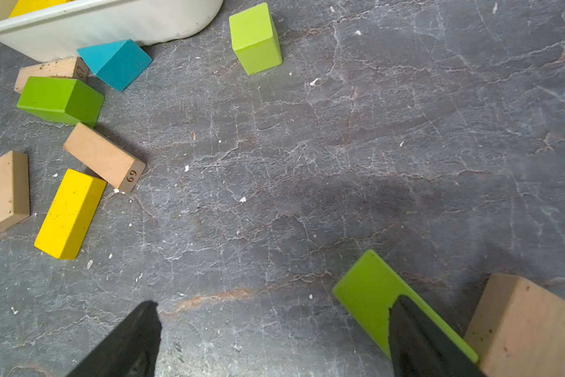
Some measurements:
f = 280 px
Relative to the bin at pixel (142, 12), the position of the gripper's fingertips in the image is lower.
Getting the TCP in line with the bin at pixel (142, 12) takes 98 mm to the left and 86 mm up.
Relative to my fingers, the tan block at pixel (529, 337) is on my right.
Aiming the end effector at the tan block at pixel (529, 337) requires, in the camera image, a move down.
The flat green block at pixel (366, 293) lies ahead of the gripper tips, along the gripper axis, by 34 mm.
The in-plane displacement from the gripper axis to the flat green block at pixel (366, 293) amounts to 46 mm to the right and 27 mm down.
